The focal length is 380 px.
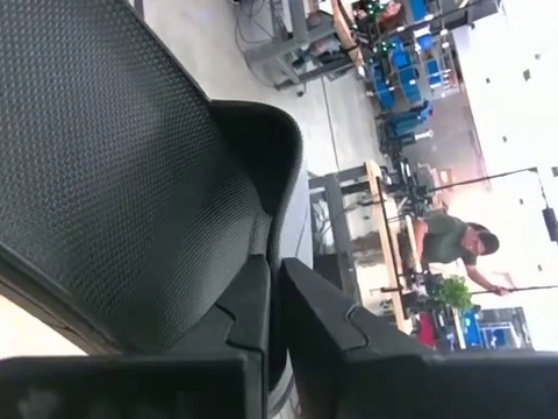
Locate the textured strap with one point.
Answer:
(260, 221)

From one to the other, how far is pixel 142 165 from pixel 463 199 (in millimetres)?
3900

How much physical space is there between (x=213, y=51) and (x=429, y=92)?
3345 millimetres

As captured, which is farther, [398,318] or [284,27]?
[284,27]

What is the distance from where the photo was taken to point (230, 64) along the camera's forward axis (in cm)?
287.0

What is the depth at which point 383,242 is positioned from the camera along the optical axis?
2.755 metres

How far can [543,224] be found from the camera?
306.5 cm

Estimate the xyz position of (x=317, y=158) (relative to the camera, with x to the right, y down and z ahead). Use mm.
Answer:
(394, -525, 3978)

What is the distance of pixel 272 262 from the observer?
0.101 meters

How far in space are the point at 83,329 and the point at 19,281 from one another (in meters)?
0.021

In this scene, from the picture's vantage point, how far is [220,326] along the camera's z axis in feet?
0.213

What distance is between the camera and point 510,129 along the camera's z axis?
172.96 inches

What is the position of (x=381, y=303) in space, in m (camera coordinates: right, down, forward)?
(0.753, 0.692, 2.875)

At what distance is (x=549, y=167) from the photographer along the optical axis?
4.180 meters

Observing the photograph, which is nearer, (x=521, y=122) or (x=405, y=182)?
(x=405, y=182)

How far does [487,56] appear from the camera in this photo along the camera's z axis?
451.2 centimetres

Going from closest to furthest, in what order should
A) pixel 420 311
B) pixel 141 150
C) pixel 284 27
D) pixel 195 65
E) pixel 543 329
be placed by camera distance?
1. pixel 141 150
2. pixel 195 65
3. pixel 420 311
4. pixel 284 27
5. pixel 543 329

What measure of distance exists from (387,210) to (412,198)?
15.42 inches
